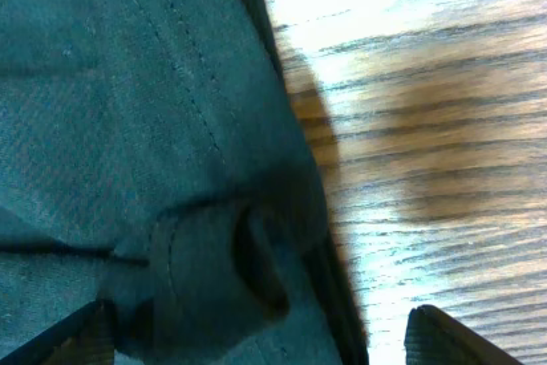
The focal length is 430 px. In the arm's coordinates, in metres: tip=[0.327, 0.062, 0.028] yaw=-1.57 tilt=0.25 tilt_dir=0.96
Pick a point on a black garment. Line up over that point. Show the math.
Black garment: at (78, 166)
Spot straight below the gripper: (272, 285)
Error right in the picture ≈ -0.061 m
Error up in the picture ≈ 0.025 m
Picture right, in the arm's axes = (cos(yaw), sin(yaw)) = (cos(-1.57), sin(-1.57)) = (0.001, -1.000)
Picture up, in the arm's axes = (-sin(yaw), cos(yaw)) = (1.000, 0.001)
Move = error right × picture right + error up × picture up = -0.061 × (0.001, -1.000) + 0.025 × (1.000, 0.001) = (0.025, 0.061) m
New position = tip + move = (0.327, 0.062) + (0.025, 0.061) = (0.352, 0.123) m
Length of the move = √(0.025² + 0.061²) = 0.066 m
Lined up to begin with (within 0.02 m)? 0.066 ≥ 0.02, so no
